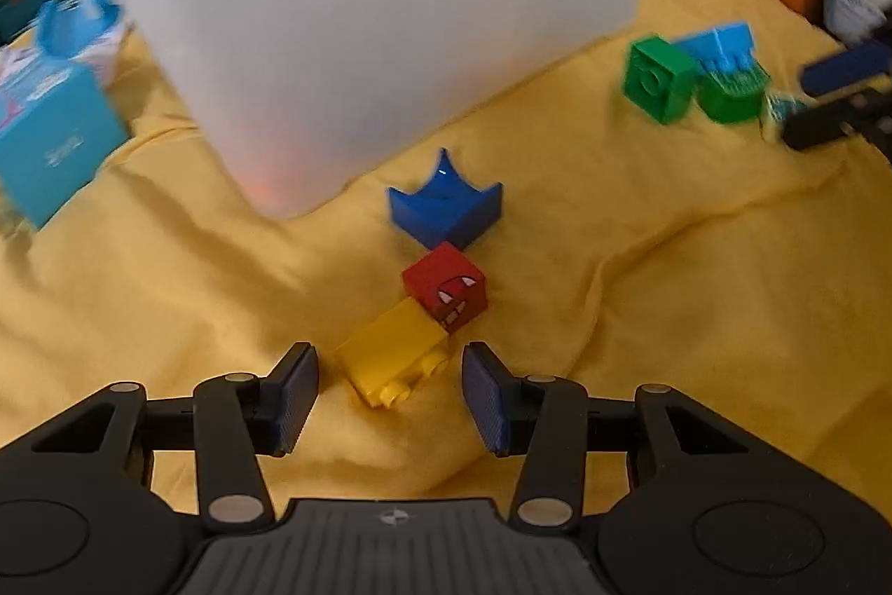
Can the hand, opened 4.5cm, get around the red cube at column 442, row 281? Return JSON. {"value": true}
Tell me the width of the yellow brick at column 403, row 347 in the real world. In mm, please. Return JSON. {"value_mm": 31}
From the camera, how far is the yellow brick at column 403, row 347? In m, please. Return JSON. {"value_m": 0.15}
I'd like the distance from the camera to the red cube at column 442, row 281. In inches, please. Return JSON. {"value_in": 6}
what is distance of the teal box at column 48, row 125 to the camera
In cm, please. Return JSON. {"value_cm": 23}
